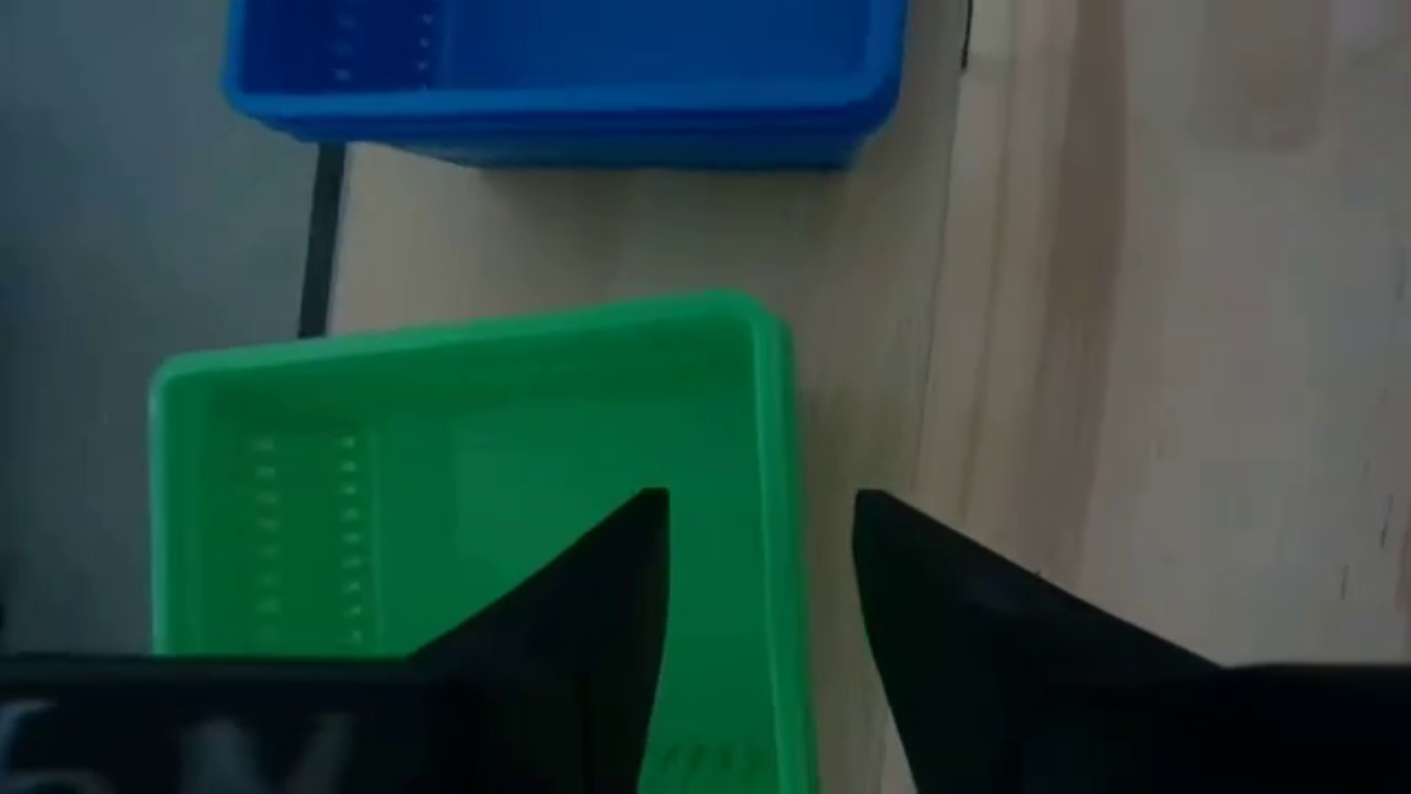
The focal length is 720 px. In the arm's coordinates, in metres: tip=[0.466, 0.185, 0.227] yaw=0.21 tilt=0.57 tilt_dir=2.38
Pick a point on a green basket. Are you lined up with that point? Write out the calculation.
Green basket: pixel (461, 508)
Going straight down, the gripper lands at: (811, 520)
Gap right in the image ≈ -0.111 m
Gap up in the image ≈ -0.001 m
Image right, in the arm's axes = (cos(yaw), sin(yaw)) = (cos(0.21), sin(0.21)) = (0.978, 0.208)
Image up, in the arm's axes = (-sin(yaw), cos(yaw)) = (-0.208, 0.978)
Move = gap right × image right + gap up × image up = -0.111 × (0.978, 0.208) + (-0.001) × (-0.208, 0.978) = (-0.108, -0.024) m
Goal = tip + move = (0.466, 0.185) + (-0.108, -0.024) = (0.358, 0.161) m
Distance to move = √((-0.108)² + (-0.024)²) = 0.111 m
Lined up (within 0.02 m)? 0.111 ≥ 0.02, so no
